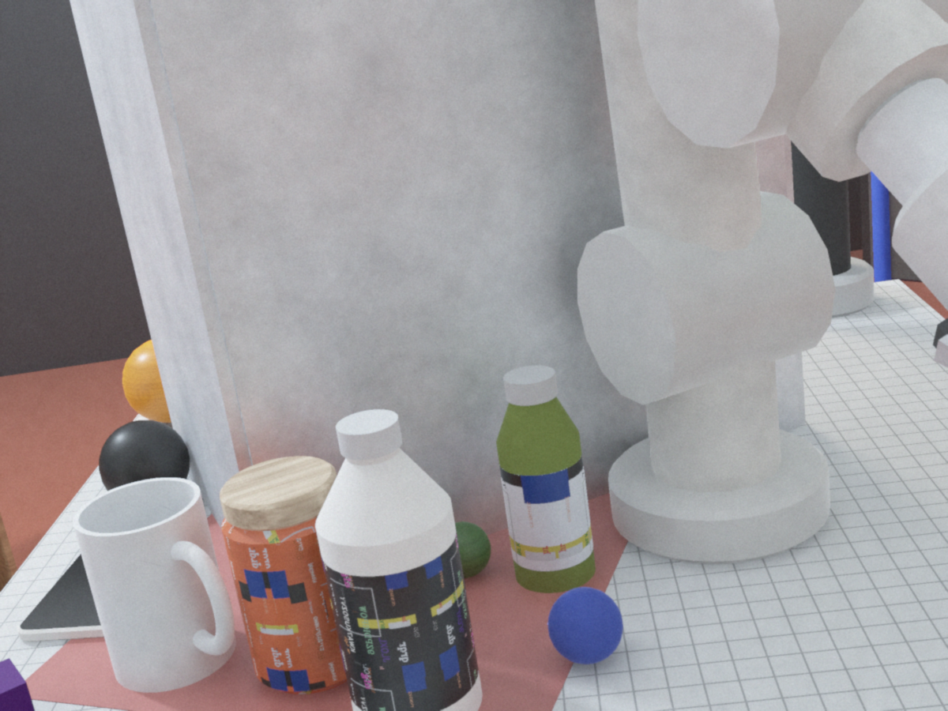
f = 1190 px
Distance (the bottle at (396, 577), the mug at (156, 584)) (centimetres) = 16.1
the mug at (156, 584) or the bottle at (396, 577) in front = bottle
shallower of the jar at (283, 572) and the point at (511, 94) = jar at (283, 572)
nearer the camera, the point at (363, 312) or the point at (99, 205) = point at (363, 312)
